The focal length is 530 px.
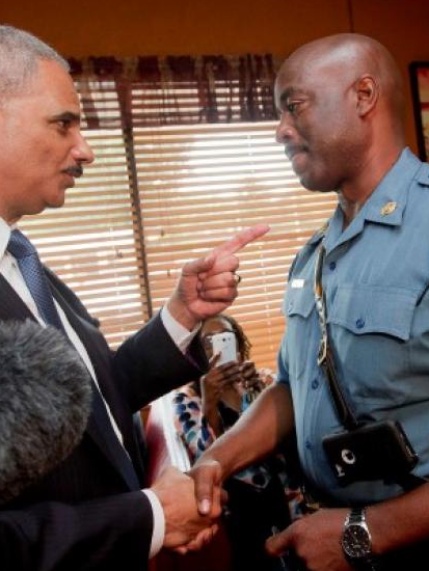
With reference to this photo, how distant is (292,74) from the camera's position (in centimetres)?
141

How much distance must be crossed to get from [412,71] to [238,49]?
121 cm

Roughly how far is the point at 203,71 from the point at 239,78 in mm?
231

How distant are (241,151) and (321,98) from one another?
208 centimetres

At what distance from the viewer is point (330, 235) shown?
4.72ft

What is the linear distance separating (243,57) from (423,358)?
272cm

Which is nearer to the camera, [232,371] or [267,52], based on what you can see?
[232,371]

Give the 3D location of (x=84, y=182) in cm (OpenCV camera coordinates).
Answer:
(-77, -61, 317)

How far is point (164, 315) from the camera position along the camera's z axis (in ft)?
4.72

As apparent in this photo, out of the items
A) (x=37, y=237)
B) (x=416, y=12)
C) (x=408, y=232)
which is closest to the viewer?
(x=408, y=232)

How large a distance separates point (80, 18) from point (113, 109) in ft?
1.83

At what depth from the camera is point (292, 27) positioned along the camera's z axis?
3.50 m

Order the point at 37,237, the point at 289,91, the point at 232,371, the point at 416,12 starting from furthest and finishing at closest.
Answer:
the point at 416,12 → the point at 37,237 → the point at 232,371 → the point at 289,91

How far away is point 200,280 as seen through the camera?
1.40 meters

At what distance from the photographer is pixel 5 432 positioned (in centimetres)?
56

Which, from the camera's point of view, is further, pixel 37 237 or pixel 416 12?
pixel 416 12

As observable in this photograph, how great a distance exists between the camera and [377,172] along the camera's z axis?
1346 millimetres

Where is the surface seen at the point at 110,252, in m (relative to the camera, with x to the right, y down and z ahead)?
(-0.62, -0.20, 3.20)

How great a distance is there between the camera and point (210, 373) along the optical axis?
2.55m

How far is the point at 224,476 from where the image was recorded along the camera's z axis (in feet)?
4.39

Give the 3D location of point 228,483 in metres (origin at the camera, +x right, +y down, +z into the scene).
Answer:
(0.05, 0.78, 2.08)

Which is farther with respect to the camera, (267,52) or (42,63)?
(267,52)

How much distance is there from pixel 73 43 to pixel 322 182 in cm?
231
